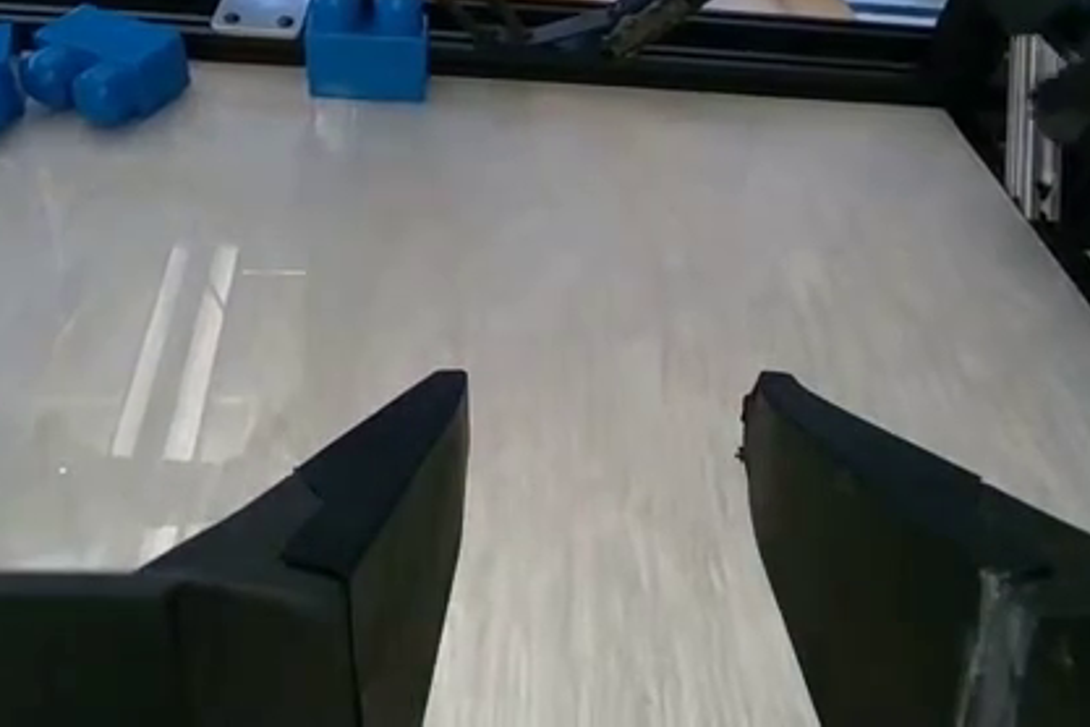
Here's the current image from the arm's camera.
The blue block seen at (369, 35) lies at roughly 44.2 centimetres from the camera.
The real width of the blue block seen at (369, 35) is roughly 6.2 centimetres.
